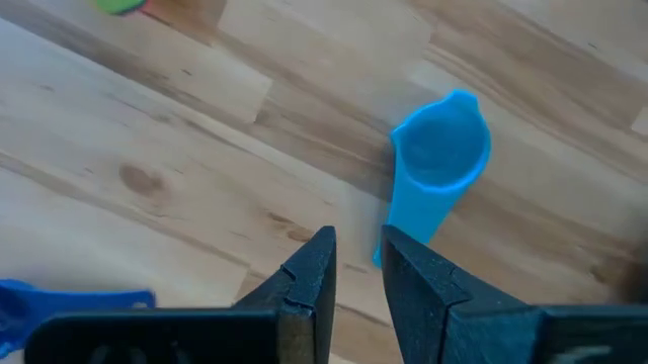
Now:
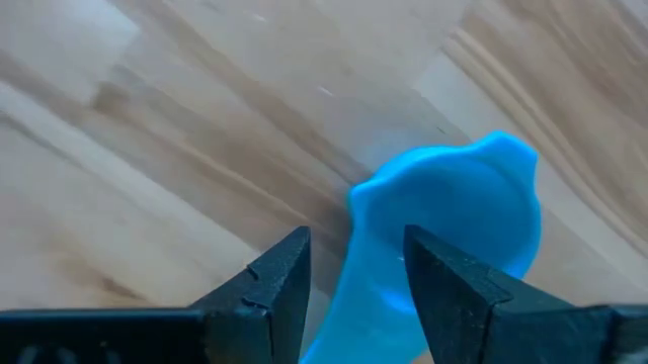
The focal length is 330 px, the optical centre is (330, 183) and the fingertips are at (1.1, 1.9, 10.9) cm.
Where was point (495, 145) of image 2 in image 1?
[454, 97]
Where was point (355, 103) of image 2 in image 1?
[380, 92]
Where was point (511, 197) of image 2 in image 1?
[469, 124]
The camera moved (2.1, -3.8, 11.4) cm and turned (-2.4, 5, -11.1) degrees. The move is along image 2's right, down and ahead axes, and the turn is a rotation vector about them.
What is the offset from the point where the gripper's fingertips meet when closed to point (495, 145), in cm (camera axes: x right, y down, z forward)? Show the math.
Match in image 1: (454, 97)
Lens distortion: small
Without the rotation = (454, 97) rotated by (2.4, -5, 11.1) degrees = (438, 107)
Shift in x = 438 − 495 = -57 px
Pixels from centre = 438 − 330 = 108 px
Depth = (focal length × move right − pixels from centre × move ahead) ÷ shift = (330 × 2.1 − 108 × 11.4) ÷ (-57) = (693 − 1231.2) ÷ (-57) = -538.2 ÷ (-57) = 9.4 cm
Right of the camera = (x − centre x) × depth ÷ focal length = (495 − 330) × 9.4 ÷ 330 = 4.7 cm
Down from the camera = (y − centre y) × depth ÷ focal length = (145 − 183) × 9.4 ÷ 330 = -1.1 cm
Offset = (right, down, depth) − fingertips = (4.7, -1.1, 9.4) − (1.1, 1.9, 10.9) = (3.6, -3.0, -1.5) cm
Between the fingers? no
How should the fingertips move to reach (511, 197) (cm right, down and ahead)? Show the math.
Match in image 1: (469, 124)
Lens distortion: small
Without the rotation = (469, 124) rotated by (2.4, -5, 11.1) degrees = (447, 136)
Shift in x = 447 − 511 = -64 px
Pixels from centre = 447 − 330 = 117 px
Depth = (focal length × move right − pixels from centre × move ahead) ÷ shift = (330 × 2.1 − 117 × 11.4) ÷ (-64) = (693 − 1333.8) ÷ (-64) = -640.8 ÷ (-64) = 10.0 cm
Right of the camera = (x − centre x) × depth ÷ focal length = (511 − 330) × 10.0 ÷ 330 = 5.5 cm
Down from the camera = (y − centre y) × depth ÷ focal length = (197 − 183) × 10.0 ÷ 330 = 0.4 cm
Offset = (right, down, depth) − fingertips = (5.5, 0.4, 10.0) − (1.1, 1.9, 10.9) = (4.4, -1.5, -0.9) cm
Between the fingers? maybe
